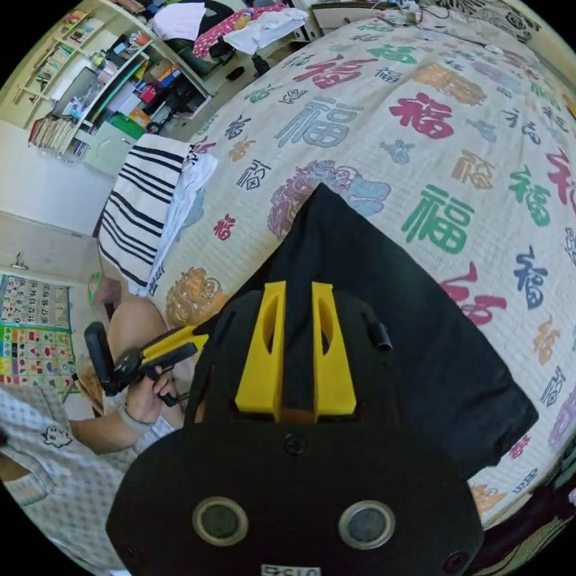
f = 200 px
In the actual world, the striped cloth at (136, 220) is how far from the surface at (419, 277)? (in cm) 55.4
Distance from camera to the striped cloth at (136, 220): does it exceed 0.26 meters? Yes
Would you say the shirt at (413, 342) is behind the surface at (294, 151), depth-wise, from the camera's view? No
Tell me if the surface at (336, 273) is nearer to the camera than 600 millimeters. Yes
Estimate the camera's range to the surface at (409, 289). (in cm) 22.1
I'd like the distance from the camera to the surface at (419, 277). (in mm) 217
